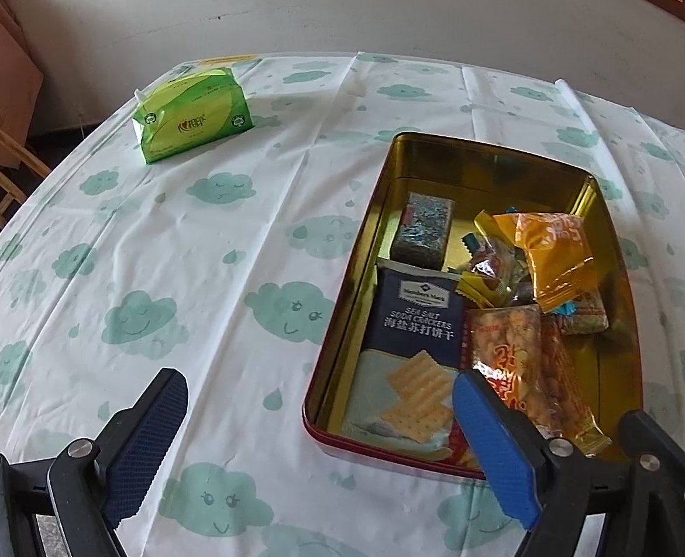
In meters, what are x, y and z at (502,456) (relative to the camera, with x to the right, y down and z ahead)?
(0.041, 0.045, 0.077)

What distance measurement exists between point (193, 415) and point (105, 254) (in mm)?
185

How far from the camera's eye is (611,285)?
0.195 metres

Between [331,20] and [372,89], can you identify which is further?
[331,20]

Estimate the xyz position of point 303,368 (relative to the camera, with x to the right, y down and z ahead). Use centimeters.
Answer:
(-2.3, 5.4, 21.3)

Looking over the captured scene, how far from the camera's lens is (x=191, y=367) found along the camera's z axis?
21.5cm

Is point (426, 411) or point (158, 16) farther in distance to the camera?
point (158, 16)

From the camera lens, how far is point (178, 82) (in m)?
0.343

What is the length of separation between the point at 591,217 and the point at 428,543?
0.258 m

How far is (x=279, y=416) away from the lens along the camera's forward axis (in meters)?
0.195

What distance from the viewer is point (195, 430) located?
18.9 cm

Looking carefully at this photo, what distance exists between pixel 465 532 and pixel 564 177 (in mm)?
266

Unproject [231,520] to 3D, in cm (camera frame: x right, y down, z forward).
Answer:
(-5.8, 13.2, 15.8)

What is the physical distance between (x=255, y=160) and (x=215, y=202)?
6.4 cm

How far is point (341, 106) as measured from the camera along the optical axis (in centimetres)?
39.7

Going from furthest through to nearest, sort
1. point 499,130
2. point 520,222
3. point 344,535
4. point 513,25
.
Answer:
point 513,25
point 499,130
point 520,222
point 344,535

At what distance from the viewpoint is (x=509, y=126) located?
0.366 metres

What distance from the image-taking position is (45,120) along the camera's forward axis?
1.581 m

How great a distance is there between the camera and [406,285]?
20.8cm

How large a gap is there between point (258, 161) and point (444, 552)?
0.352m

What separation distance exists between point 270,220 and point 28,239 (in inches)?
12.38

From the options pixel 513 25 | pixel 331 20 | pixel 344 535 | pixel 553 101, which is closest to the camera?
pixel 344 535

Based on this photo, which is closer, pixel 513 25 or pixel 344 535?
pixel 344 535
